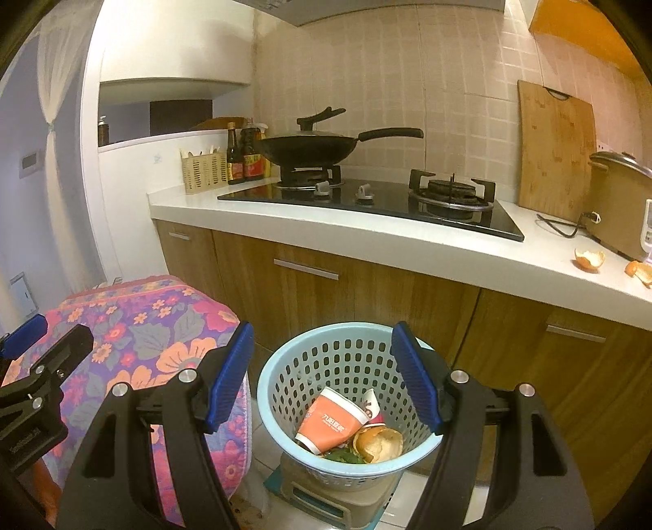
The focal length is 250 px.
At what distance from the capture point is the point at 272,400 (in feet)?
1.01

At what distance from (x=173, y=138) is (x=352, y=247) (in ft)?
2.85

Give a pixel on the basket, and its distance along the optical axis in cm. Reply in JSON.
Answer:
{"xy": [285, 367], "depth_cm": 37.1}

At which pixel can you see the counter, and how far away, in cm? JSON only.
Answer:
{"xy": [408, 253], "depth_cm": 34.1}

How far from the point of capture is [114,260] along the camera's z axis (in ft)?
2.15

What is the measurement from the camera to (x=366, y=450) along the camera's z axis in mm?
356

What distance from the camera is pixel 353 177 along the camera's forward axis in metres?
0.96

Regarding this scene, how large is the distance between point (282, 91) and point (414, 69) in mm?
603

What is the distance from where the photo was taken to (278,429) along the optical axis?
243 millimetres

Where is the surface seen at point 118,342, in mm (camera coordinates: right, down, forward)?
(-322, 121, 278)

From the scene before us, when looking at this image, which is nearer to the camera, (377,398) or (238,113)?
(377,398)

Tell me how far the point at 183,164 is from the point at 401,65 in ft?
2.96

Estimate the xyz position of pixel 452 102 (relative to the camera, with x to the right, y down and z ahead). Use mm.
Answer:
(438, -557, 649)

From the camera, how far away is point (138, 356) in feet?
0.86

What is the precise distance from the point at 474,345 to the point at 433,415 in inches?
14.76

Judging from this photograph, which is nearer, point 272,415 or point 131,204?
point 272,415

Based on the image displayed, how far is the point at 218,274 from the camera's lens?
2.161ft

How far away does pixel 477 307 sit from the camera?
330mm

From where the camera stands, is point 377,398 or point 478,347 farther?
point 377,398
